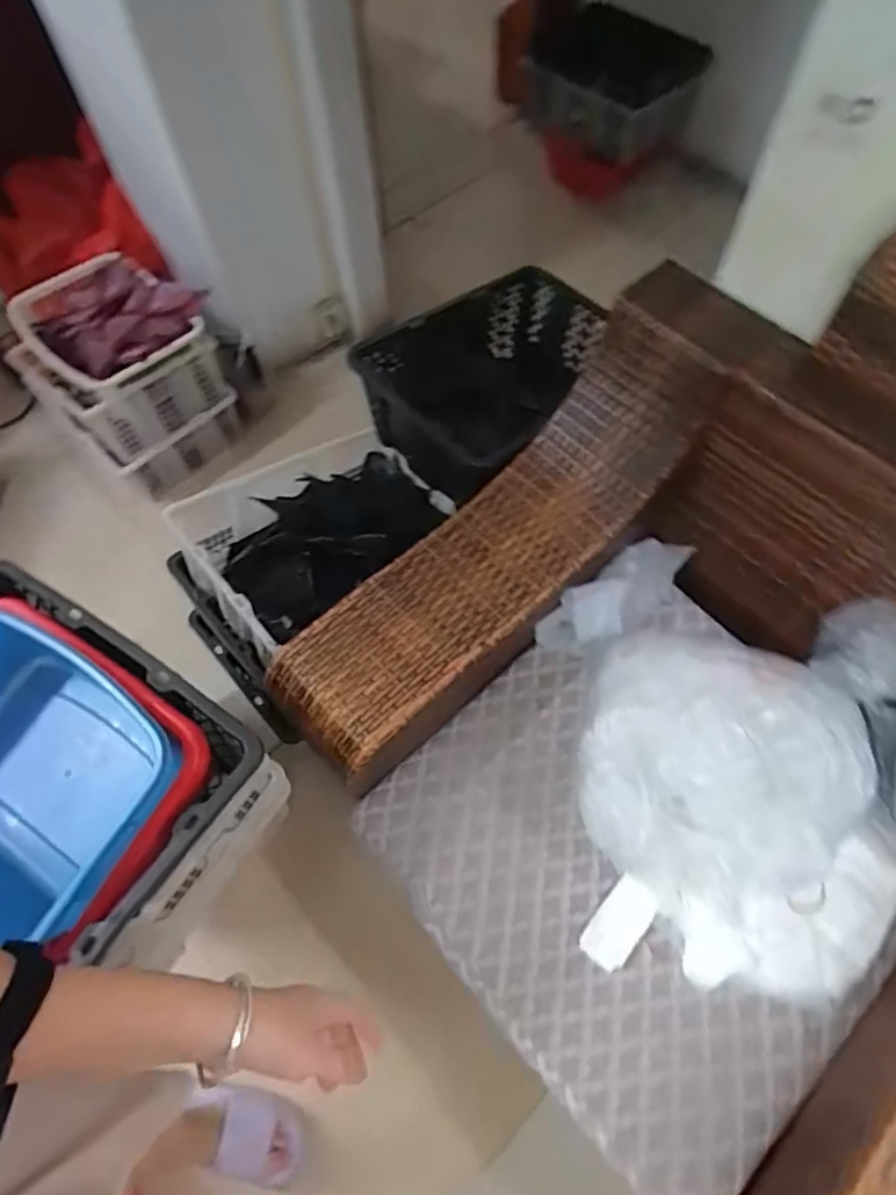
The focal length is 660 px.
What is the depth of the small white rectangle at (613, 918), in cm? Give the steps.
Opposite edges: (646, 887), (592, 962)
Physical size ≈ 12.4 cm
Size in pixels = √((646 - 592)² + (962 - 887)²) = 92 px
Distance from the camera = focal length · physical size / size in pixels = 660 · 12.4 / 92 = 89.0 cm
